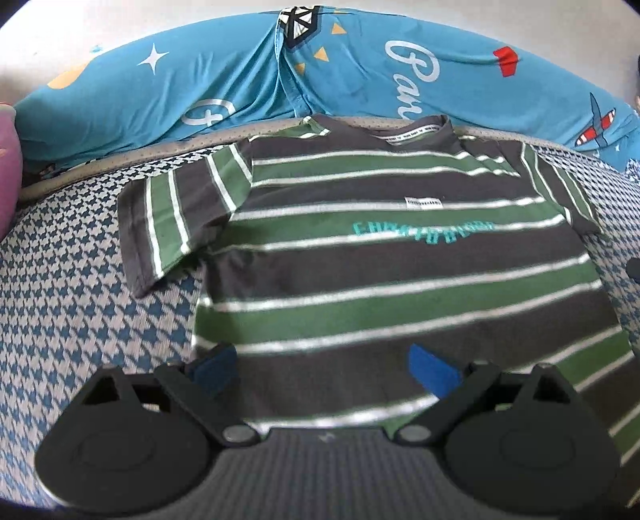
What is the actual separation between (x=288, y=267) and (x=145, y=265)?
0.403 ft

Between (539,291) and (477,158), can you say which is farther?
(477,158)

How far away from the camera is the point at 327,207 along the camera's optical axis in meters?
0.250

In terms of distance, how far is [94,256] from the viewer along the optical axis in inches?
8.95

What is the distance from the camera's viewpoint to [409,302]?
206 millimetres

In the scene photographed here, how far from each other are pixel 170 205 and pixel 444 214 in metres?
0.262

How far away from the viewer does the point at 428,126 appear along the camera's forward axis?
0.331 meters

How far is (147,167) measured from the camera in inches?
12.35

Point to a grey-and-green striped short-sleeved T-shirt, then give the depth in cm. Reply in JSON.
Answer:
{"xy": [360, 272], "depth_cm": 22.0}

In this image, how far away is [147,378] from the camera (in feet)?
0.270

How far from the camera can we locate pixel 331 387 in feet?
0.559

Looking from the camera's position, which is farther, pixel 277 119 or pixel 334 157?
pixel 277 119

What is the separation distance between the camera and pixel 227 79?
309mm

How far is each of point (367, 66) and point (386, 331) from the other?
1.115 ft

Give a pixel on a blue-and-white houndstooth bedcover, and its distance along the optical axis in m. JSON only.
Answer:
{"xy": [80, 304], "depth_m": 0.197}

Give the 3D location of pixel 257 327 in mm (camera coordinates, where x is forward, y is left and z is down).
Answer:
(193, 46, 33)

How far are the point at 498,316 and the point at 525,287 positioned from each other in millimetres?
46

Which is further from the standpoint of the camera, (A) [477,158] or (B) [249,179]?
(A) [477,158]

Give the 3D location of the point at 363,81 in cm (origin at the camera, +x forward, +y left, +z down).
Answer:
(33.4, -4.9, -26.0)
